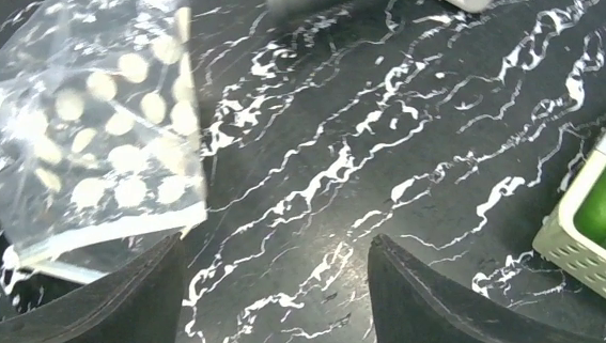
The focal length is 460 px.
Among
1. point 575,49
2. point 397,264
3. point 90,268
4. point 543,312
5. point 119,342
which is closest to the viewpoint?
point 119,342

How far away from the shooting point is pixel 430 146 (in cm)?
42.8

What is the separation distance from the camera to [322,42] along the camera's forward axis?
473 mm

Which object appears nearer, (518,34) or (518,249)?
(518,249)

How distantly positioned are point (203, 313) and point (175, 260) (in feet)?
0.903

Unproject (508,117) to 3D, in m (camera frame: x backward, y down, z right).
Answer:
(-0.434, -0.050, 0.188)

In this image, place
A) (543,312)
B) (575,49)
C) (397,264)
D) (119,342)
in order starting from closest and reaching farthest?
(119,342) → (397,264) → (543,312) → (575,49)

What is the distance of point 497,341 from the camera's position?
0.066 meters

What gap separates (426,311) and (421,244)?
32.1cm

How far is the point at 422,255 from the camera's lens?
1.297 ft

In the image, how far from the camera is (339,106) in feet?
1.468

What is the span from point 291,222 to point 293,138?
0.082m

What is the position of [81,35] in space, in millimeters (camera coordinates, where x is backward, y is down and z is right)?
(-353, -105, -172)

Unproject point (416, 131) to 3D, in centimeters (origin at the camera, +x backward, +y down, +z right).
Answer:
(-43.4, -3.6, 10.4)

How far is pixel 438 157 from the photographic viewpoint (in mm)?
424

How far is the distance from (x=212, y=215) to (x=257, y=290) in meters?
0.079

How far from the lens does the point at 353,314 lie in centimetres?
38.2

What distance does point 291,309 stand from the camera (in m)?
0.386

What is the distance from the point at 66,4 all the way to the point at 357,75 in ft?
0.856

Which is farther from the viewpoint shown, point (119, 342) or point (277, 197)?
point (277, 197)

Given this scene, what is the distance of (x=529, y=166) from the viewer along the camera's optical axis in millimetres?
416

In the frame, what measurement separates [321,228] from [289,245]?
3.2cm

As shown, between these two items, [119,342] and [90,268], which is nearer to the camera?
[119,342]
